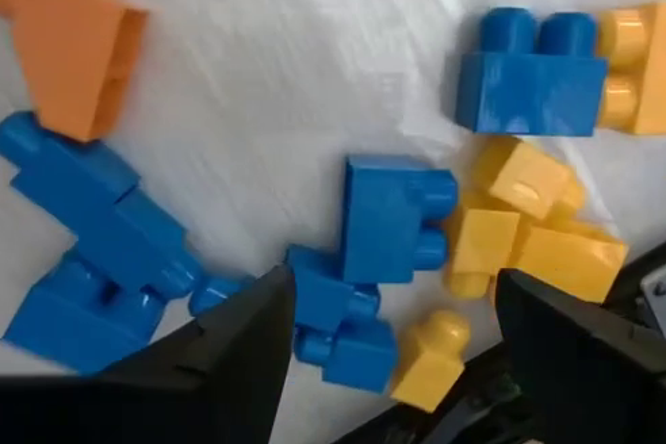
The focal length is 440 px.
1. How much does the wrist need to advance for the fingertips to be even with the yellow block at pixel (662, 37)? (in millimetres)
Approx. 132 mm.
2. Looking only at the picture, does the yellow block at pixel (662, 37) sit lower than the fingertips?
No.
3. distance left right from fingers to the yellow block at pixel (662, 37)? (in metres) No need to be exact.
Right: 0.14 m.
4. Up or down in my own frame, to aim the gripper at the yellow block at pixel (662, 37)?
Up.
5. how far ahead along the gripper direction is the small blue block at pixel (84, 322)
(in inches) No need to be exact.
Approx. 4 in.
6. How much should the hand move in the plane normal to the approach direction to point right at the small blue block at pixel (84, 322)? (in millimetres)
Left: 158 mm, down: 82 mm.
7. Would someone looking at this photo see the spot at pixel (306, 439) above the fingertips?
No.
